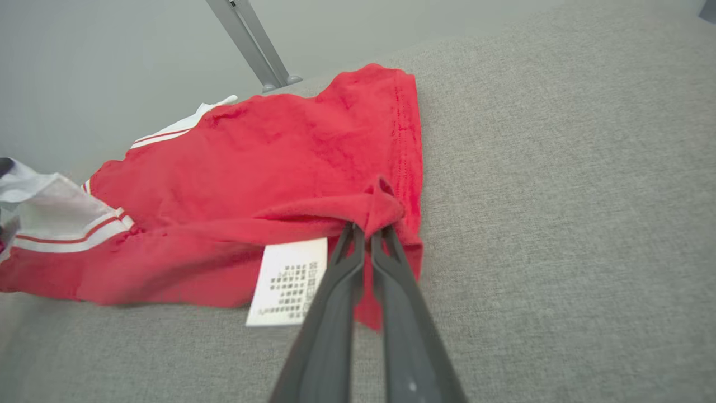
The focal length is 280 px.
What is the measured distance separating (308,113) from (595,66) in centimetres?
24.7

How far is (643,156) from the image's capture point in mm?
164

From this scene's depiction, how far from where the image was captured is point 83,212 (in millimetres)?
218

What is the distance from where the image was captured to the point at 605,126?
184mm

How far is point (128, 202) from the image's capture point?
0.902 ft

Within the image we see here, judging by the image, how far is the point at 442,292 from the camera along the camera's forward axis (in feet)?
0.50

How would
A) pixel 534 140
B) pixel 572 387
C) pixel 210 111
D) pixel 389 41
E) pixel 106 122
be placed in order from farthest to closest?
pixel 106 122, pixel 389 41, pixel 210 111, pixel 534 140, pixel 572 387

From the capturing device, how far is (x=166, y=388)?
173 mm

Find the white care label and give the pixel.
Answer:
[288,280]

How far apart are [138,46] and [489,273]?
83.0 cm

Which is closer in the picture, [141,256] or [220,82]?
[141,256]

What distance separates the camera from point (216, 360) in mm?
171

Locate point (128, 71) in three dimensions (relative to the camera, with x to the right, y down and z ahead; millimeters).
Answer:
(-559, -316, 652)

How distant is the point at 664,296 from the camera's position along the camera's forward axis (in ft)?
0.41

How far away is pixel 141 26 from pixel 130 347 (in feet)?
2.25

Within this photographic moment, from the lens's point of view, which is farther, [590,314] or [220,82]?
[220,82]

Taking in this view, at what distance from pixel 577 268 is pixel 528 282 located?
26mm

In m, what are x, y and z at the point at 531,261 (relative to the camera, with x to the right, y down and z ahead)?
(0.095, 0.034, 0.149)
